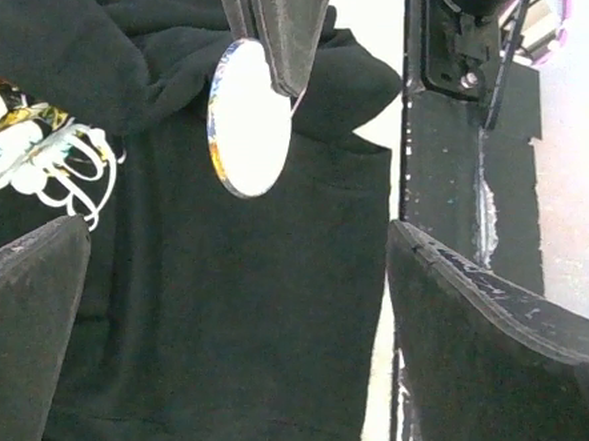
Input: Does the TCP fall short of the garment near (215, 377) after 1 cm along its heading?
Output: Yes
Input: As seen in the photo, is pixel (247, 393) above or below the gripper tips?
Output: Below
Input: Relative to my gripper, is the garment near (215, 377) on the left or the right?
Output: Left
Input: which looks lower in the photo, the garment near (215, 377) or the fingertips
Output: The garment near (215, 377)
